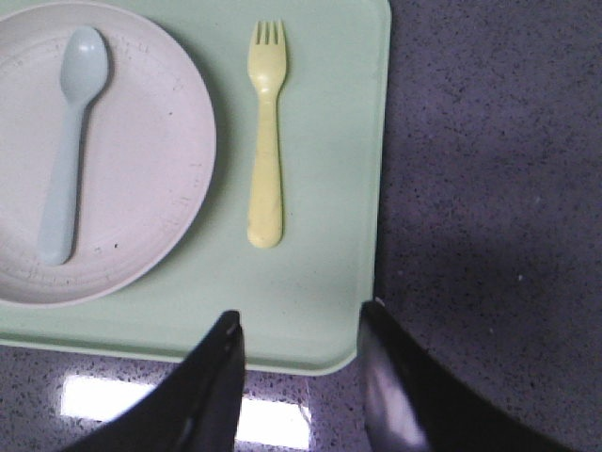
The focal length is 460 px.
From the end effector fingertips to the tray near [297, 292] it is 7in.
The TCP, moving up or down in the tool frame to center on the yellow fork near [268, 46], needs to go 3in up.
The distance between the lens and the yellow fork is 12in.
For alignment with the plate near [149, 145], the direction of travel is left.
